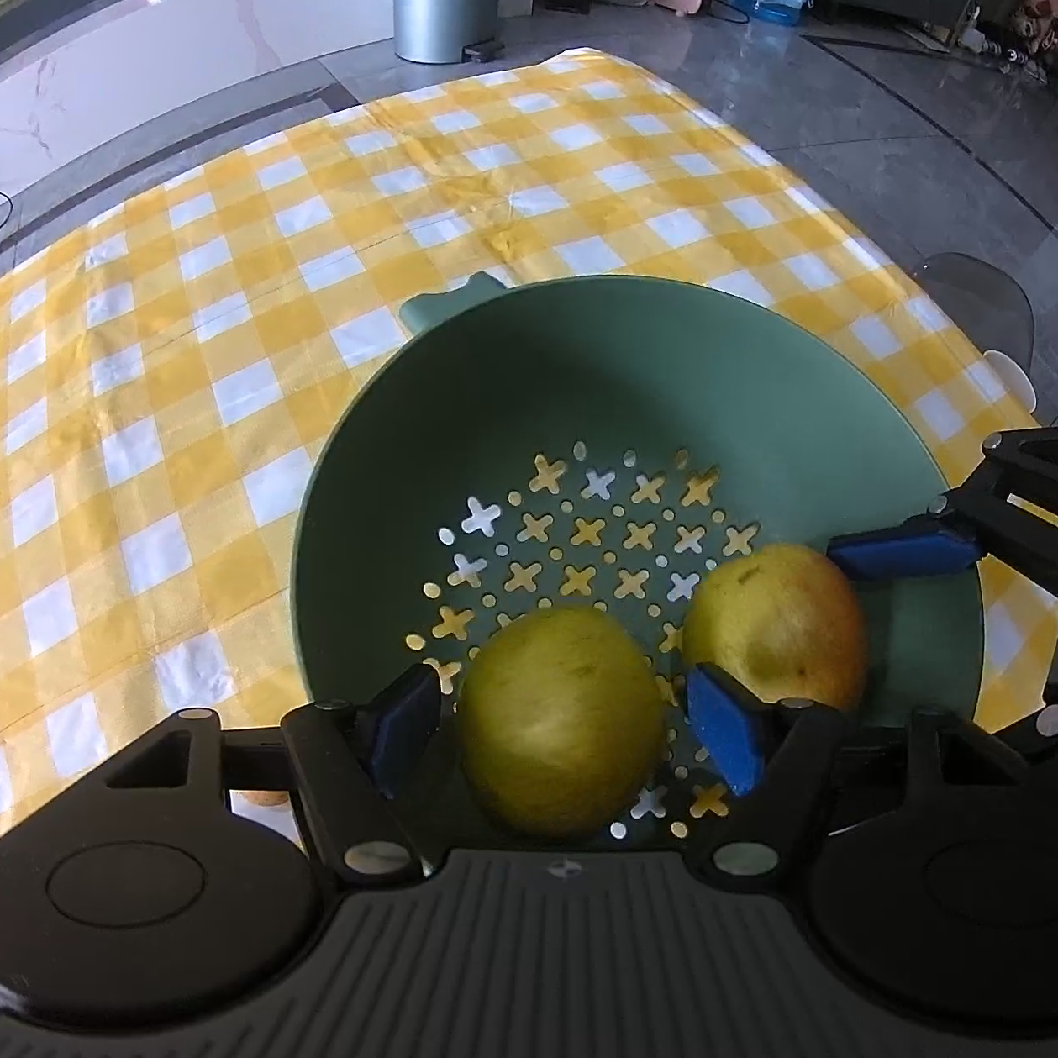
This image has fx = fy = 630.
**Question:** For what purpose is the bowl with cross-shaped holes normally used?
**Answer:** Rinsing and draining food

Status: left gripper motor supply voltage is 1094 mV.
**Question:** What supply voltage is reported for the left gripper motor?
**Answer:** The reported supply voltage is 1094 mV.

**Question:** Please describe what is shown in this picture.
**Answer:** Two black grippers with blue pads reach into a green perforated bowl holding two round yellowish-green fruits, which stands on a yellow and white checked cloth.

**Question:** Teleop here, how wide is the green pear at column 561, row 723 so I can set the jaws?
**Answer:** 5.8 cm

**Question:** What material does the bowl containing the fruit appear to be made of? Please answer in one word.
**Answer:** Plastic

